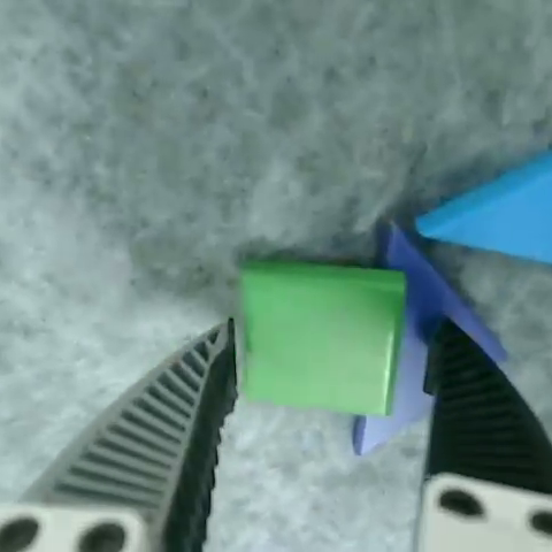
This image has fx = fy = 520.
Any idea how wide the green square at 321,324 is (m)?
0.035 metres
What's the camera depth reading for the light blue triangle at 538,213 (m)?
0.108 metres
